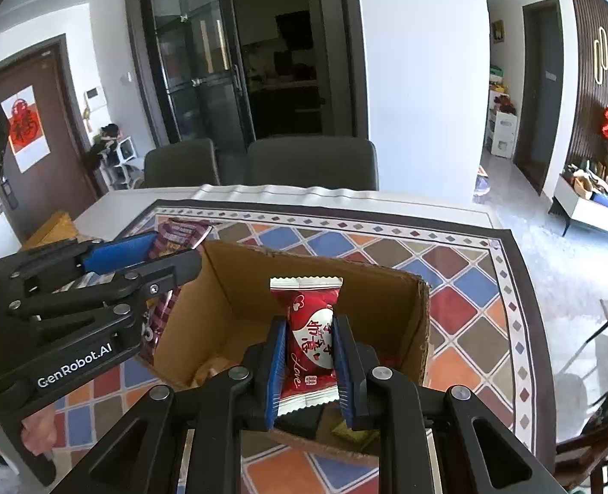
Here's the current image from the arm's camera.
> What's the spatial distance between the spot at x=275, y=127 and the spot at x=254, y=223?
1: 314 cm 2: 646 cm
1
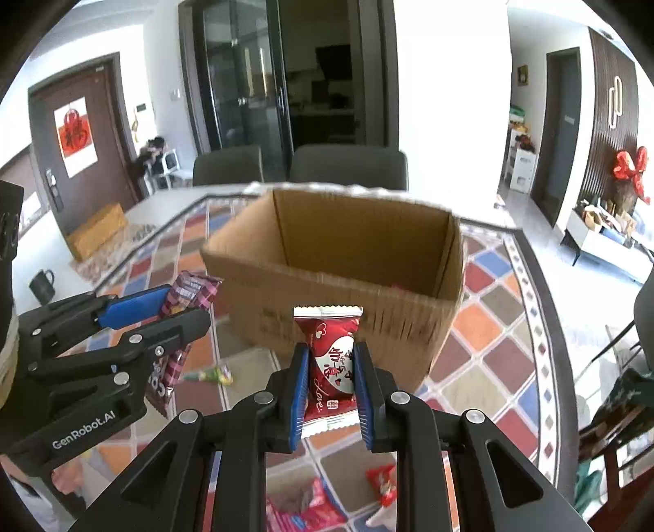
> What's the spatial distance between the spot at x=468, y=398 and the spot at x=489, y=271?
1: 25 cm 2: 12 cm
1
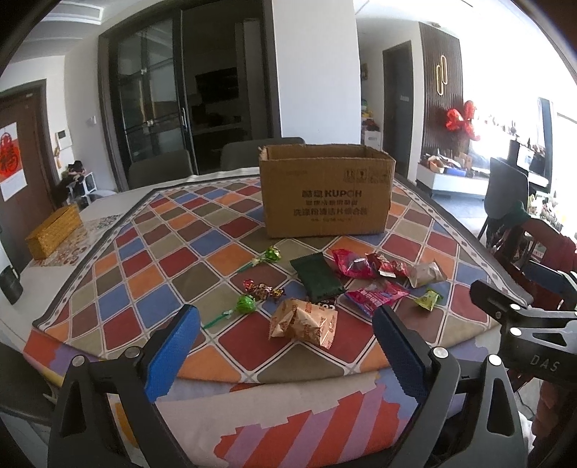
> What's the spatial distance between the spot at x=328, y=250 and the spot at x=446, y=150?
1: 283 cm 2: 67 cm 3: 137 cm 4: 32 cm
1
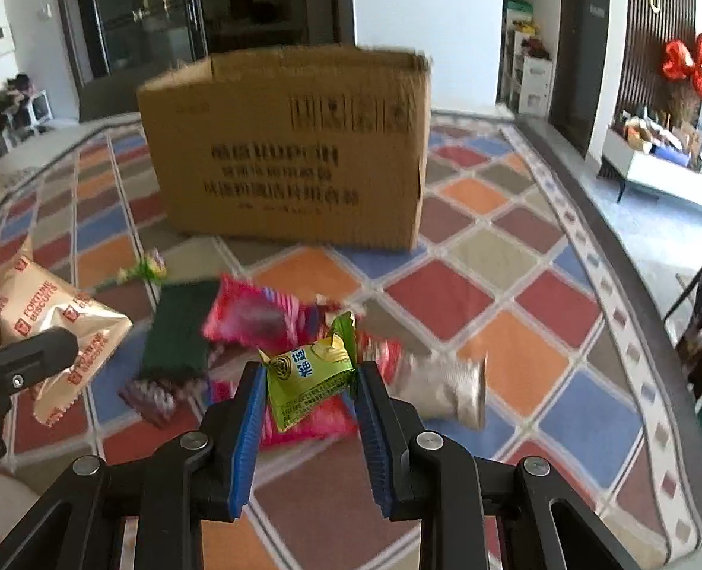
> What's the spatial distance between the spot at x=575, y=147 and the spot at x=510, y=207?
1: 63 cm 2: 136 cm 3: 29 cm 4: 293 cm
4
